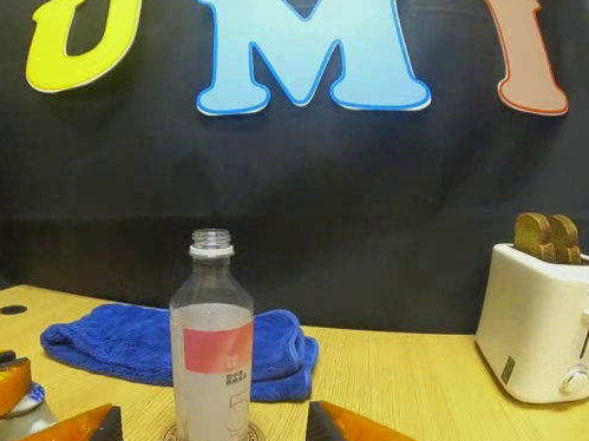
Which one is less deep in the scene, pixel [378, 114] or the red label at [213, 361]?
the red label at [213, 361]
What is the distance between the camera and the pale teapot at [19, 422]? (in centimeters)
around 16.4 centimeters
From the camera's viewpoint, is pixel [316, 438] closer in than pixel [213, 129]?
yes
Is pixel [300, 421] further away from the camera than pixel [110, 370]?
no
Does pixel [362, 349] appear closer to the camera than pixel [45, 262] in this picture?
yes
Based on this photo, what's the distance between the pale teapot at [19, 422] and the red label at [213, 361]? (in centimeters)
around 14.5 centimeters
